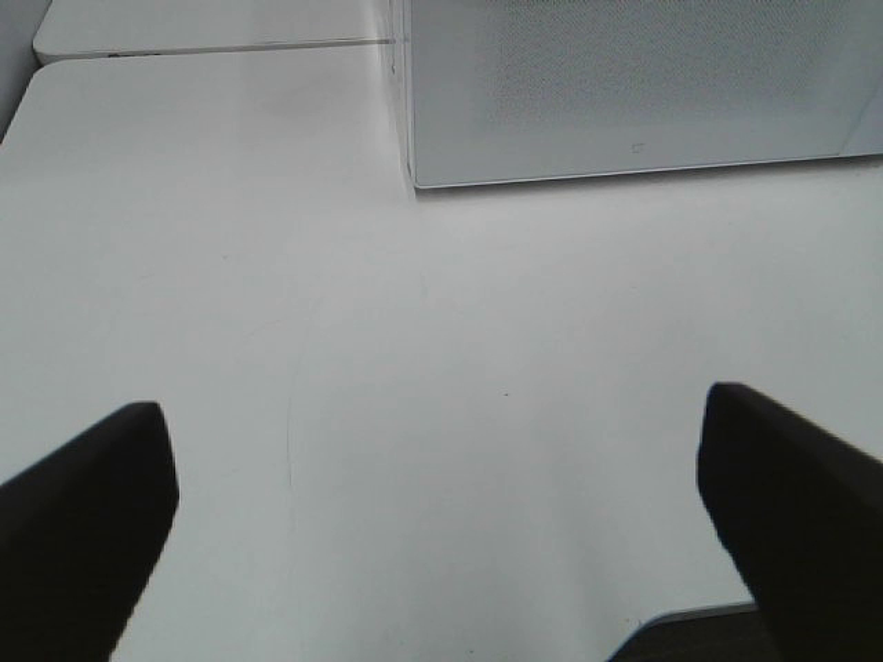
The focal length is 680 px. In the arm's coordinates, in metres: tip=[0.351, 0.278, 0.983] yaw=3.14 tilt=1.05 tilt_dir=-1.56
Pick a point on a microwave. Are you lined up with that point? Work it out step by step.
Microwave: pixel (516, 90)
Going straight down, the gripper lands: below the picture
Error right in the picture ≈ 0.056 m
Error up in the picture ≈ 0.373 m
Picture right, in the arm's axes = (cos(yaw), sin(yaw)) = (cos(3.14), sin(3.14)) = (-1.000, 0.002)
Picture up, in the arm's axes = (-sin(yaw), cos(yaw)) = (-0.002, -1.000)
Move = error right × picture right + error up × picture up = 0.056 × (-1.000, 0.002) + 0.373 × (-0.002, -1.000) = (-0.057, -0.373) m
Target = tip + move = (0.351, 0.278) + (-0.057, -0.373) = (0.294, -0.095) m
Length of the move = √((-0.057)² + (-0.373)²) = 0.377 m
Lined up (within 0.02 m)? 0.377 ≥ 0.02, so no
